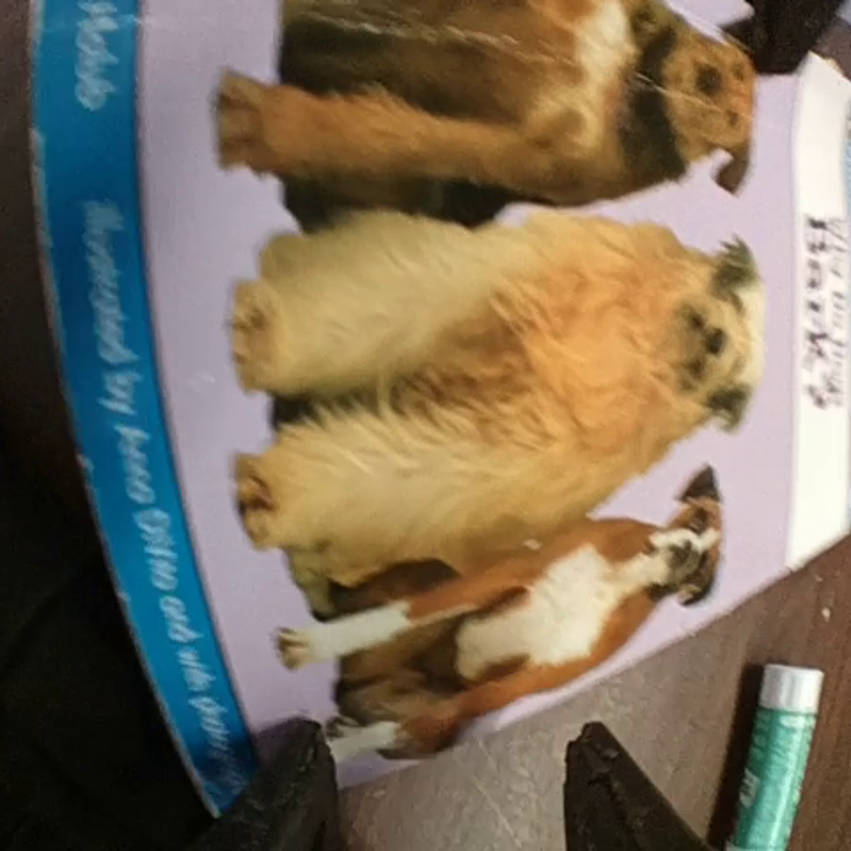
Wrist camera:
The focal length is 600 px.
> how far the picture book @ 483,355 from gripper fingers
0.067 m
